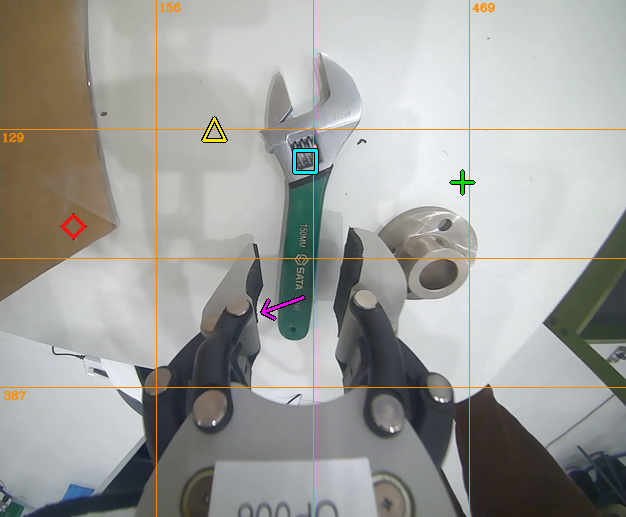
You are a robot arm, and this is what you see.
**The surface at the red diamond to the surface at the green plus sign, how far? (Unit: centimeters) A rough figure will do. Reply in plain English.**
Around 19 centimetres.

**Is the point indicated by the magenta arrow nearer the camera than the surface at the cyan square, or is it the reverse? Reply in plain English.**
The surface at the cyan square is closest.

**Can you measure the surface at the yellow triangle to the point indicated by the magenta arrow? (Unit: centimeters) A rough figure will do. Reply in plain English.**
11 centimetres or so.

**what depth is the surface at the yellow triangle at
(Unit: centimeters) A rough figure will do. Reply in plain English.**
Somewhere near 11 centimetres.

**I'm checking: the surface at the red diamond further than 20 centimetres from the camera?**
nope

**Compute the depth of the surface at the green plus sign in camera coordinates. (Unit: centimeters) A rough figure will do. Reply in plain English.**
11 centimetres or so.

